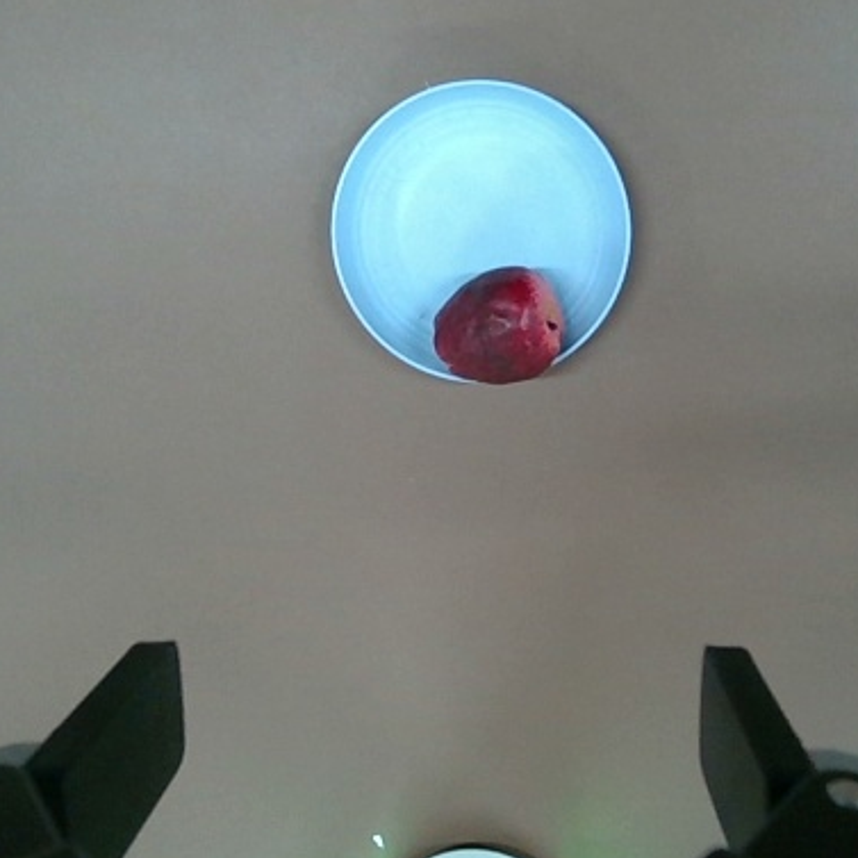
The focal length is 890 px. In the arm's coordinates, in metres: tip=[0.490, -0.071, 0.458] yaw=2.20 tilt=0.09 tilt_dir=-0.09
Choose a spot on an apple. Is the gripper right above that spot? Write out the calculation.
Apple: pixel (499, 326)
Spot straight below the gripper: (519, 363)
Error right in the image ≈ -0.011 m
Error up in the image ≈ 0.024 m
Image right, in the arm's axes = (cos(yaw), sin(yaw)) = (cos(2.20), sin(2.20)) = (-0.589, 0.808)
Image up, in the arm's axes = (-sin(yaw), cos(yaw)) = (-0.808, -0.589)
Move = error right × image right + error up × image up = -0.011 × (-0.589, 0.808) + 0.024 × (-0.808, -0.589) = (-0.013, -0.023) m
Target = tip + move = (0.490, -0.071) + (-0.013, -0.023) = (0.477, -0.094) m
Distance to move = √((-0.013)² + (-0.023)²) = 0.026 m
Lined up (within 0.02 m)? 0.026 ≥ 0.02, so no
